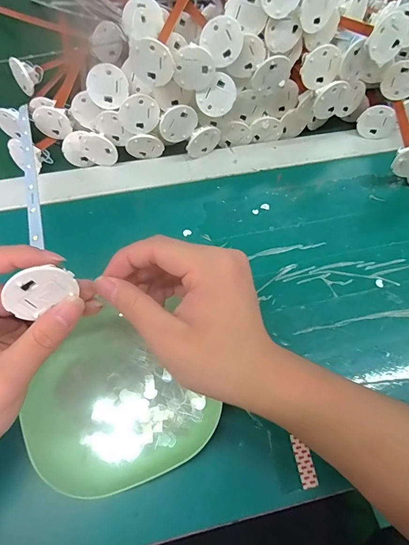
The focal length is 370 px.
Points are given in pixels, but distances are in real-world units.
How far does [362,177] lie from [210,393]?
30.8cm

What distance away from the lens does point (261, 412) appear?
0.21 m

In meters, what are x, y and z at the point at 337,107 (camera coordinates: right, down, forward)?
(0.146, -0.182, 0.405)

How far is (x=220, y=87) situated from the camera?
1.145 ft

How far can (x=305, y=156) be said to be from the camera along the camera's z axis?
1.327 ft

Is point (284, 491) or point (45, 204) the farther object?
point (45, 204)

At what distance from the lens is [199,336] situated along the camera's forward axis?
202 mm

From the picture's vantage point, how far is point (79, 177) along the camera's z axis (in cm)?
38.3

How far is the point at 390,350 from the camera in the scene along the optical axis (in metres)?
0.32

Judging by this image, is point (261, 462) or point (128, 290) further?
point (261, 462)

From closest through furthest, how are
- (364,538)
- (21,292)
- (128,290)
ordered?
1. (21,292)
2. (128,290)
3. (364,538)

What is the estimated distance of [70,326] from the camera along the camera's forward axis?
21.2 cm

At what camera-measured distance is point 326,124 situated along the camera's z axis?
0.43 meters

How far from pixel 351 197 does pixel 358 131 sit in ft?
0.29

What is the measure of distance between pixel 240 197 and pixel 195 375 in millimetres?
225

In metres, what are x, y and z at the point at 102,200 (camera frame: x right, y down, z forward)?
(-0.103, -0.073, 0.372)

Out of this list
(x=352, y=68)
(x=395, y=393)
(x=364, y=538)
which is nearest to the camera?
(x=395, y=393)

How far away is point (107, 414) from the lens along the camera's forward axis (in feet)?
0.94

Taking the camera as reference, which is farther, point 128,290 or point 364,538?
point 364,538

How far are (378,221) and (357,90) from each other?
0.15 metres

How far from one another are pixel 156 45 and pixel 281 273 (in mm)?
221

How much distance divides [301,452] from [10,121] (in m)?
0.42

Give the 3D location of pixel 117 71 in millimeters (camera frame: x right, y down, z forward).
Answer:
(-80, -185, 339)
